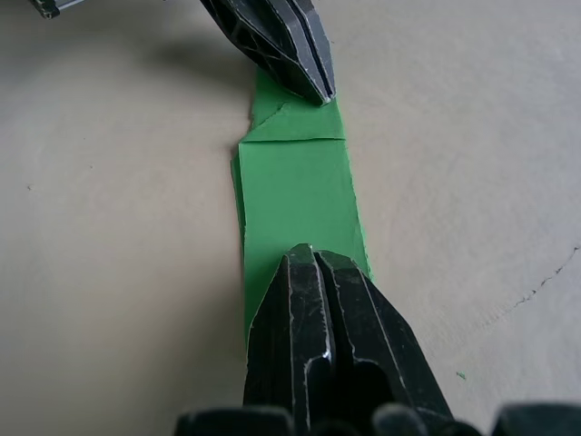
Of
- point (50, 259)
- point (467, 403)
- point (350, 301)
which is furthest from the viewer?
point (50, 259)

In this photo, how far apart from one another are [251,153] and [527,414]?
0.347ft

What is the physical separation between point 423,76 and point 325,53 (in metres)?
0.04

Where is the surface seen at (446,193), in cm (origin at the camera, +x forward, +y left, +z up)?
(11.8, -5.1, 0.8)

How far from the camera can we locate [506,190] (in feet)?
0.39

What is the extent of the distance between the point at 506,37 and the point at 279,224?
0.13m

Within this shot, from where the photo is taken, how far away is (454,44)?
15.1 centimetres

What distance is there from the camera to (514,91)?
139 millimetres

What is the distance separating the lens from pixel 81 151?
0.14 meters

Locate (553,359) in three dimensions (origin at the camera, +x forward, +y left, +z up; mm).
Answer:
(94, -70, -38)

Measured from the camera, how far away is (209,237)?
0.12 meters

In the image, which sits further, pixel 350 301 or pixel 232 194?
pixel 232 194

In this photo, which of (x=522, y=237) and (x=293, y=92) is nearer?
(x=522, y=237)

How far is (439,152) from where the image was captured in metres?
0.13

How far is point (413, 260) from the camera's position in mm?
108

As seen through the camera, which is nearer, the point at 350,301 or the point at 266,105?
the point at 350,301

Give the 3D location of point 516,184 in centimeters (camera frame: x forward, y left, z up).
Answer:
(11.9, -7.6, 1.1)

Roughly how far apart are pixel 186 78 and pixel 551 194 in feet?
0.47

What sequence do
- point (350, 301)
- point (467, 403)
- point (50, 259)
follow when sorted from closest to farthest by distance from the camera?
point (350, 301)
point (467, 403)
point (50, 259)

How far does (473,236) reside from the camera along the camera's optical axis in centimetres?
11.1

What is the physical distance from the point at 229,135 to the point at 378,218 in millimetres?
63

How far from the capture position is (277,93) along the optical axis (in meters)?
0.14

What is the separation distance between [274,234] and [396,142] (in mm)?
56
